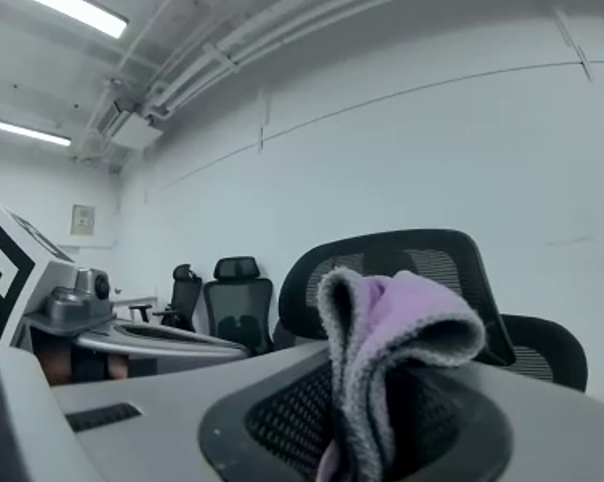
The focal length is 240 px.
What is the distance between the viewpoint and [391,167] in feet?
4.322

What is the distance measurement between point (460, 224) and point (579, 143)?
811 mm

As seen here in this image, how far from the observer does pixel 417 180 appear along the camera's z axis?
1.223m

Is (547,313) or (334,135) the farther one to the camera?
(334,135)

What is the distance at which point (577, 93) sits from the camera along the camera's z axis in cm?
63.4

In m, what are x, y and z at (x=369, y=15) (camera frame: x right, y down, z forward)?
(0.431, -1.828, 1.460)

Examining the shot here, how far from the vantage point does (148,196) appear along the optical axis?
341.2cm

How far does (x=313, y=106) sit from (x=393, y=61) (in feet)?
2.206

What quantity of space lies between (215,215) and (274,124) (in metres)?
0.993

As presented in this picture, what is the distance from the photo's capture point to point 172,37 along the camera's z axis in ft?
6.923

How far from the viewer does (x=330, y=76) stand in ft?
5.353

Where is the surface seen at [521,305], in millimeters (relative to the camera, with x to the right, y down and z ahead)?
(1052, 347, 873)

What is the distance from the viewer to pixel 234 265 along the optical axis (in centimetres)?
190.9

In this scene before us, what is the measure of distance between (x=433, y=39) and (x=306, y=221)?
1.544 metres

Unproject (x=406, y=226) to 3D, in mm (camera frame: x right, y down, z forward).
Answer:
(570, -77, 1256)

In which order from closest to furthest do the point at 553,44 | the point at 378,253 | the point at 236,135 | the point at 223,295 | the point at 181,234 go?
the point at 378,253, the point at 553,44, the point at 223,295, the point at 236,135, the point at 181,234

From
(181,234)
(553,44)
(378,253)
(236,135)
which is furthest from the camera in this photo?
(181,234)

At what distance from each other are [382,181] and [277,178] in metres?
0.835

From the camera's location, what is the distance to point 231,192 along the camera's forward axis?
2.192 m

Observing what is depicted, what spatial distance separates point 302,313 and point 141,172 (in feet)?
14.287

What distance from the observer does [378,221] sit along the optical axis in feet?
4.448

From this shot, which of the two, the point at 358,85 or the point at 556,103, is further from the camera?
the point at 358,85

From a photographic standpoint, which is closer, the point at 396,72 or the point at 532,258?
the point at 532,258
